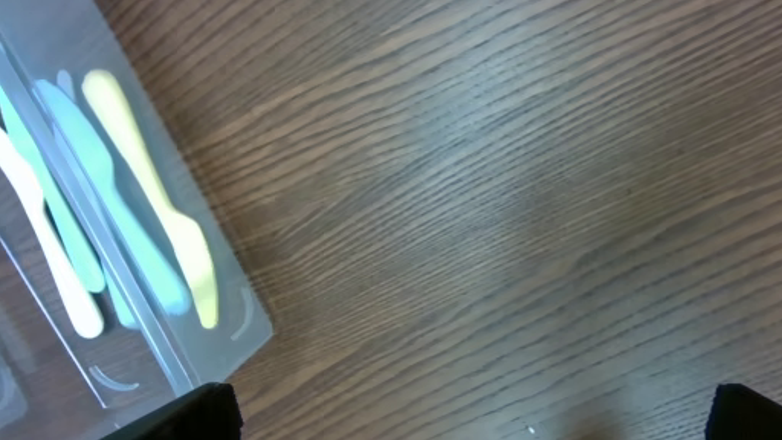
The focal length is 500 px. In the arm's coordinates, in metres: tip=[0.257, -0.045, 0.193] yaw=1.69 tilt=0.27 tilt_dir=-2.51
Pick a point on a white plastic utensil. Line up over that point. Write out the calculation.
White plastic utensil: at (78, 303)
Going straight down, the gripper lands at: (515, 225)
Offset right in the image ≈ -0.301 m
Offset up in the image ≈ -0.064 m
Image right, in the arm's axes = (cos(yaw), sin(yaw)) = (cos(1.69), sin(1.69)) = (-0.119, 0.993)
Image up, in the arm's axes = (-sin(yaw), cos(yaw)) = (-0.993, -0.119)
Move = offset right × image right + offset up × image up = -0.301 × (-0.119, 0.993) + (-0.064) × (-0.993, -0.119) = (0.099, -0.291) m
Goal = tip + move = (0.257, -0.045) + (0.099, -0.291) = (0.356, -0.336) m
Length of the move = √(0.099² + (-0.291)²) = 0.307 m
Lined up already (within 0.02 m)? 0.307 ≥ 0.02, so no
